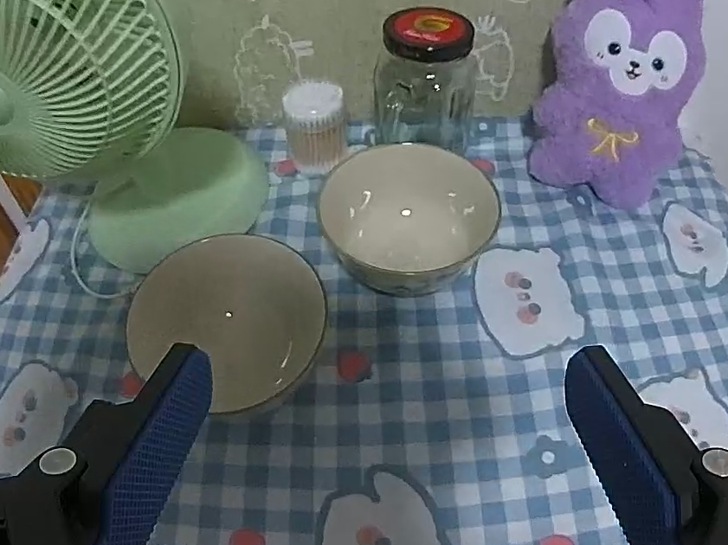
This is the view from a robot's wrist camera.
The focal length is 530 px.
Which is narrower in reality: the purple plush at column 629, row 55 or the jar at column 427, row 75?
jar
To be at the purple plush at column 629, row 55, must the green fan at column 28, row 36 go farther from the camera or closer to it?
farther
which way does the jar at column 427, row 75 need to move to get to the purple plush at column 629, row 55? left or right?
right
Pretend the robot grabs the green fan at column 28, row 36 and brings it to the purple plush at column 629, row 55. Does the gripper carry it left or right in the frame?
right
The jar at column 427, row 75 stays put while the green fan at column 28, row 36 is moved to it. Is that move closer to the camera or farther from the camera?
farther
